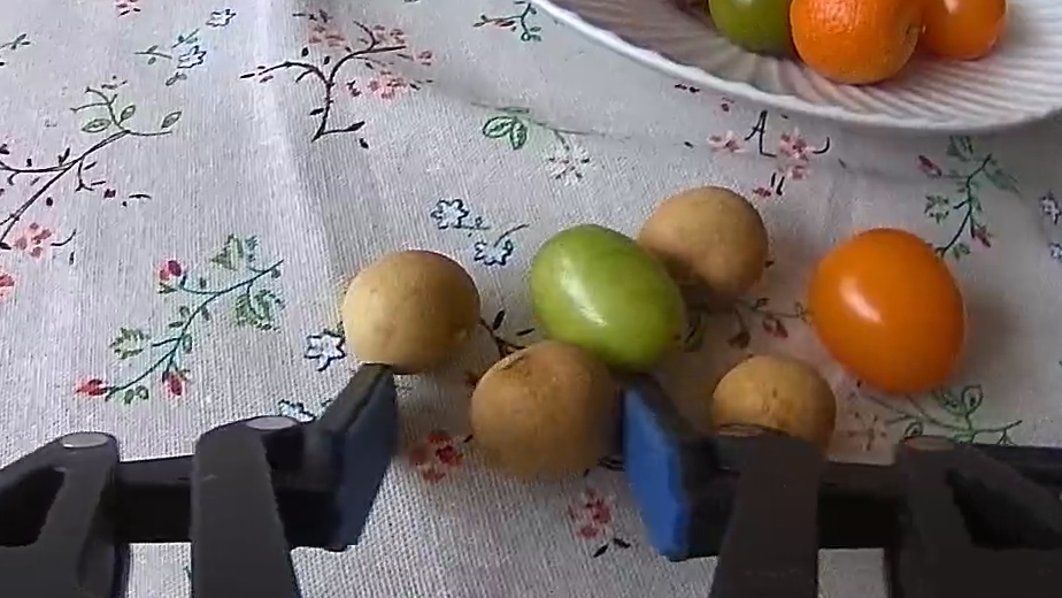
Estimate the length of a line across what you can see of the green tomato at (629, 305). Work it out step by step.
Real size ≈ 3.2 cm
Edge pixels: (532, 262), (685, 330)
Apparent size = sqrt((685 - 532)^2 + (330 - 262)^2) = 167 px
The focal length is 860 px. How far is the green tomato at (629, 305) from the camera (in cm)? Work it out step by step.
Depth = focal length * real size / apparent size = 860 * 3.2 / 167 = 16.5 cm
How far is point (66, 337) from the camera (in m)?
0.167
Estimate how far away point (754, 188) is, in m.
0.205
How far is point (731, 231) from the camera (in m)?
0.171
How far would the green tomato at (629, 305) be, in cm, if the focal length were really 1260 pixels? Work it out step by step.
Depth = focal length * real size / apparent size = 1260 * 3.2 / 167 = 24.1 cm
